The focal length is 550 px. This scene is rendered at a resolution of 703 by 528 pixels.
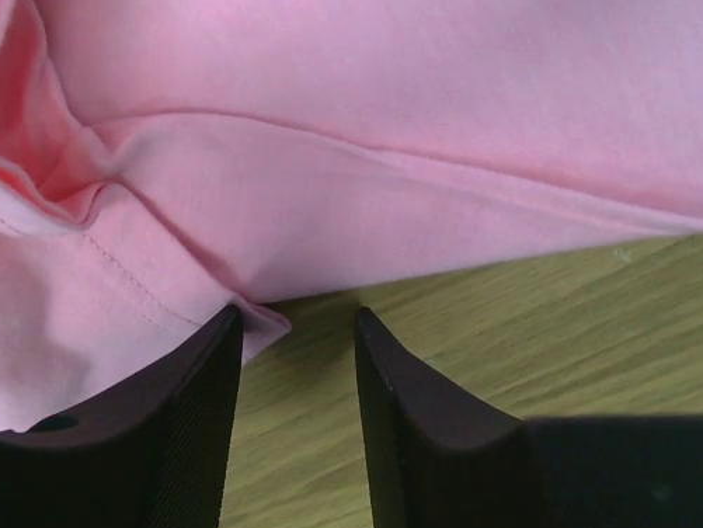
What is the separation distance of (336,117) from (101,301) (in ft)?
0.256

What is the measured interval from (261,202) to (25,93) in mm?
57

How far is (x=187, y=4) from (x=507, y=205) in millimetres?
86

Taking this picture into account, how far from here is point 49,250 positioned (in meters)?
0.133

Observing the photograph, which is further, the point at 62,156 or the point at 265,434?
the point at 265,434

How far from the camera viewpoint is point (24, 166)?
4.64 inches

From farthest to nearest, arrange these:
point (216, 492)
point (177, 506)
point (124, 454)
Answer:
point (216, 492), point (177, 506), point (124, 454)

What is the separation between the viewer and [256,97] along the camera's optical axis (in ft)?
0.403

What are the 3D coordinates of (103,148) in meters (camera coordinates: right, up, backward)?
(-0.059, 0.027, -0.126)

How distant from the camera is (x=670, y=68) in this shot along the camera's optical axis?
0.123 meters

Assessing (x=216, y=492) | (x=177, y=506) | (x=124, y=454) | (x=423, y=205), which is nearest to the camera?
(x=124, y=454)

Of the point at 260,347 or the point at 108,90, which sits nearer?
the point at 108,90

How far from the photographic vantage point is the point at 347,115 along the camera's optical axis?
12.5cm

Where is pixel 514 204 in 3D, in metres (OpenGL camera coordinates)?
(0.039, 0.015, -0.136)

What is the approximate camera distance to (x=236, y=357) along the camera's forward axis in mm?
136

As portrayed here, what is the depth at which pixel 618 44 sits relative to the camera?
0.121 meters

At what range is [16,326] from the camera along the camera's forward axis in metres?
0.135

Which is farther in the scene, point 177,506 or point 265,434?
point 265,434

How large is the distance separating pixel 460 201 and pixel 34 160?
10.0 cm

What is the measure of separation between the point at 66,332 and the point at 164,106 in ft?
0.222

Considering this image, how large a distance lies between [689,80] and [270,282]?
0.357 feet

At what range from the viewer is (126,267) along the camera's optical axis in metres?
0.138

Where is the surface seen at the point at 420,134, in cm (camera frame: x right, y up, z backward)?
(1.6, 3.0, -12.8)
